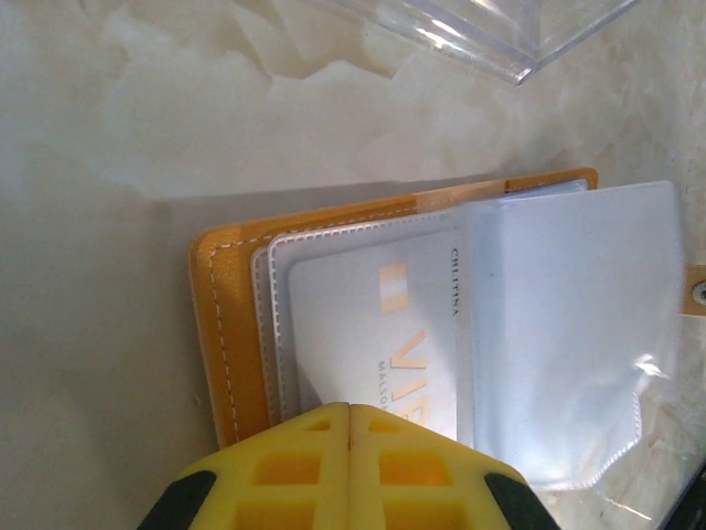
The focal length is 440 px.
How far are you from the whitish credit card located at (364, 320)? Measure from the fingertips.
Around 2.3 cm

